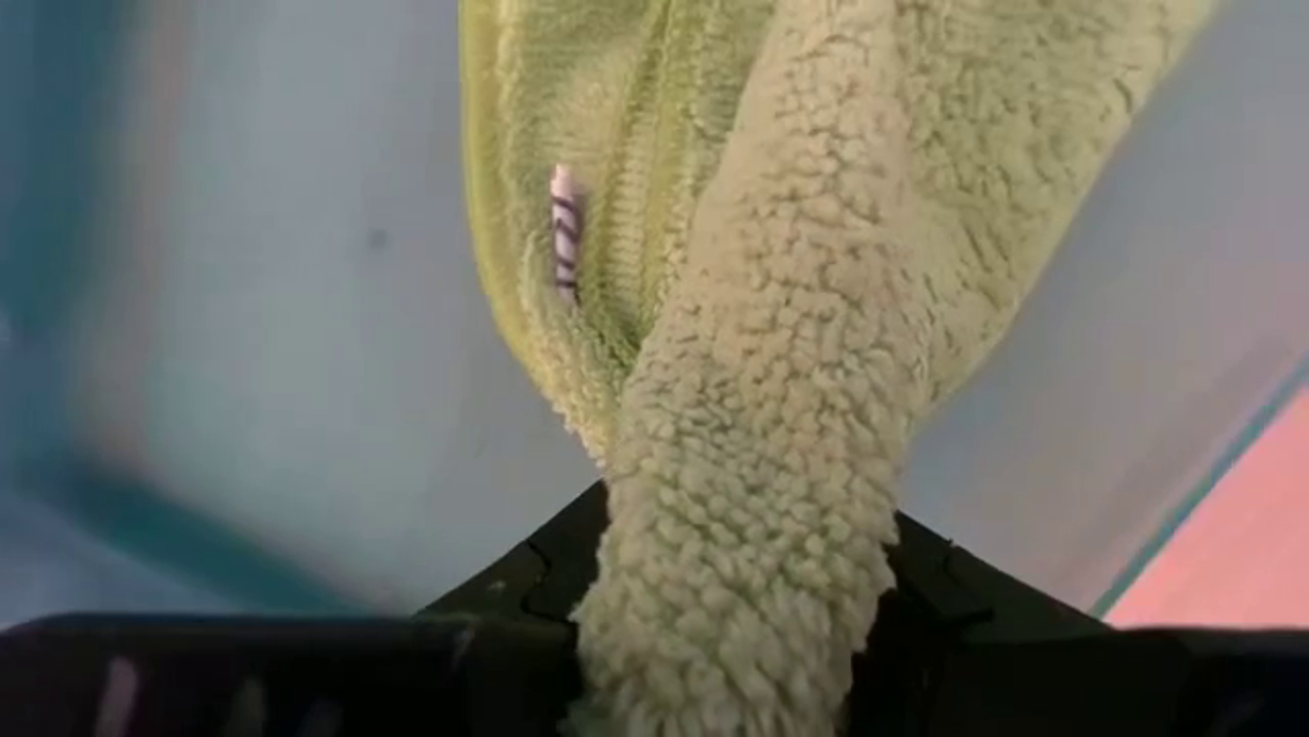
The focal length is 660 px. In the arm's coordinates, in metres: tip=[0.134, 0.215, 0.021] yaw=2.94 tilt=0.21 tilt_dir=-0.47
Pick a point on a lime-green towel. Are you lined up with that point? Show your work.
Lime-green towel: pixel (741, 537)
Going straight down, the gripper lands at: (739, 420)
Error right in the image ~ 0.007 m
Error up in the image ~ 0.017 m, after correcting for the viewing angle (in raw pixels, the point is below the landing spot)
Image right, in the arm's axes = (cos(yaw), sin(yaw)) = (cos(2.94), sin(2.94)) = (-0.980, 0.200)
Image up, in the arm's axes = (-sin(yaw), cos(yaw)) = (-0.200, -0.980)
Move = error right * image right + error up * image up = 0.007 * (-0.980, 0.200) + 0.017 * (-0.200, -0.980) = (-0.010, -0.015) m
New position = tip + move = (0.134, 0.215) + (-0.010, -0.015) = (0.124, 0.200) m
Length of the move = sqrt((-0.010)**2 + (-0.015)**2) = 0.018 m
Lined up (within 0.02 m)? 0.018 < 0.02, so yes
